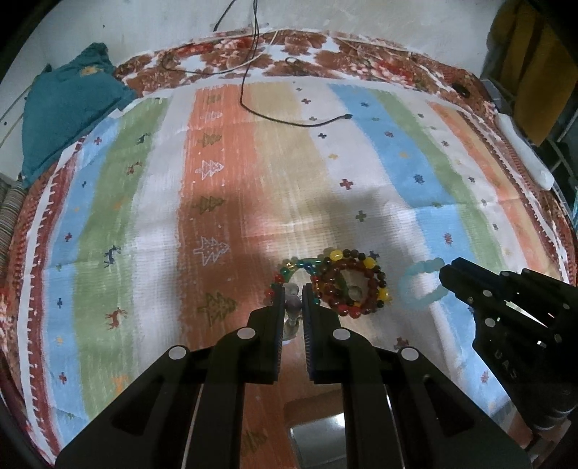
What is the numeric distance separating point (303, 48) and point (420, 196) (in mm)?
612

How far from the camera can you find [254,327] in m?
0.085

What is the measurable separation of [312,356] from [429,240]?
0.282 meters

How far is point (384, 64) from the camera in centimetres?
55.5

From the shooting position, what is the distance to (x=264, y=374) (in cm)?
6.5

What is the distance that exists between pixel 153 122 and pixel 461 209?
616 millimetres

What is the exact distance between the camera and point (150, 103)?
1.213ft

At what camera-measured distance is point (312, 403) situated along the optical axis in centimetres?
16.8

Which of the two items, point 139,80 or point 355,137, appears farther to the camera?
point 139,80

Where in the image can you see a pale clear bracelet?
(292, 301)

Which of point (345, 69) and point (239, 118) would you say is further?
point (345, 69)

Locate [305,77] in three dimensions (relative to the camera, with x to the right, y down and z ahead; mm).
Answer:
(33, -417, 465)

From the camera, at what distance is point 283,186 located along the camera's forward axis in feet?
0.973

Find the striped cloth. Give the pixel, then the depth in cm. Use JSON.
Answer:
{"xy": [231, 151], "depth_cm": 31.7}

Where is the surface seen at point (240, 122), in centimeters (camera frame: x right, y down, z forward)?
(-9.4, -20.6, 35.0)

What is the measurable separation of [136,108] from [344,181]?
0.497 m

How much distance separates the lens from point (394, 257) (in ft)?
0.865

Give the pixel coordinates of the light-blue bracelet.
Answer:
(420, 284)

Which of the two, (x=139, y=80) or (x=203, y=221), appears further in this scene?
(x=139, y=80)

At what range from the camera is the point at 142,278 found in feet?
0.710
